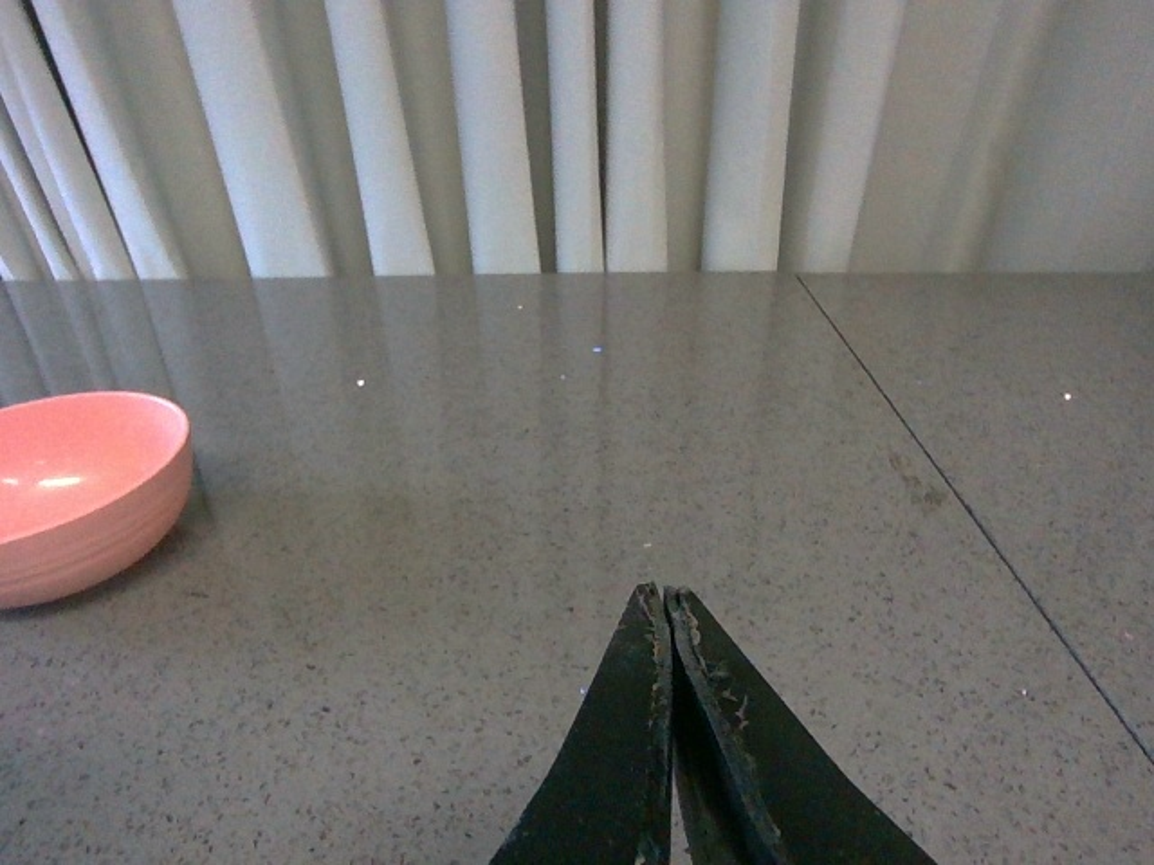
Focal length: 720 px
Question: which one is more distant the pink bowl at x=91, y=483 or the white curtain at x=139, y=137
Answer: the white curtain

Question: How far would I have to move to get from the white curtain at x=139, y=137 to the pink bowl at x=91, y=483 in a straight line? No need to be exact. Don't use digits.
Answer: forty-three centimetres

